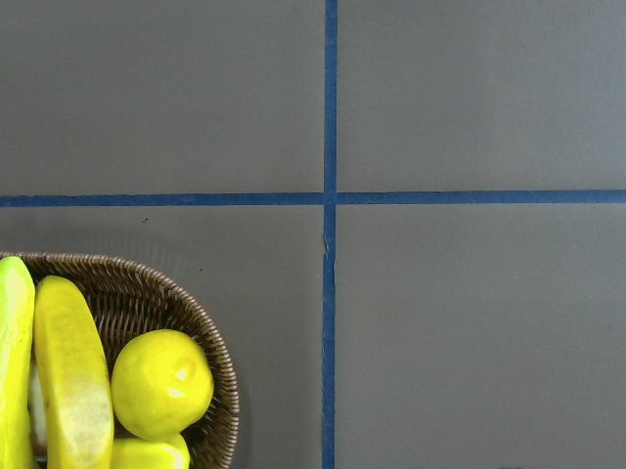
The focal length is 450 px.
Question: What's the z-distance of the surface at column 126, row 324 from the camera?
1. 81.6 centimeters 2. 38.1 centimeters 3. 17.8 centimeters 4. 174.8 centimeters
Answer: 2.

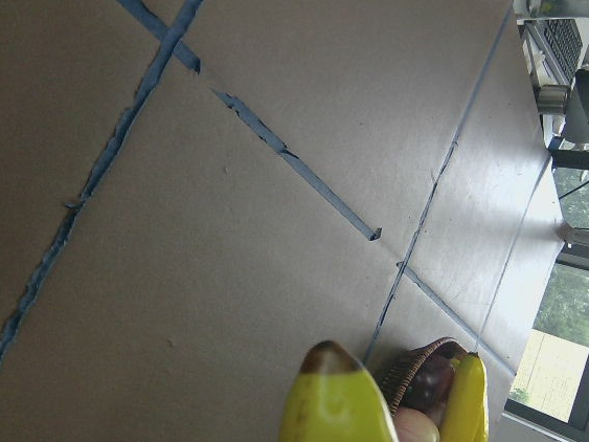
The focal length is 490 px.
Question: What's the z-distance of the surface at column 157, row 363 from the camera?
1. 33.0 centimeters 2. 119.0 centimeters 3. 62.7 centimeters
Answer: 1.

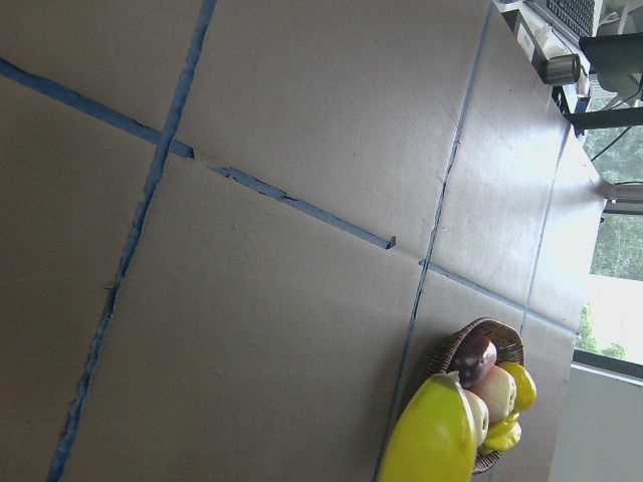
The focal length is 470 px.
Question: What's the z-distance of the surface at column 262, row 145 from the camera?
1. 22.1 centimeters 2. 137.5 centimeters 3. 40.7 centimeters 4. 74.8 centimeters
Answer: 3.

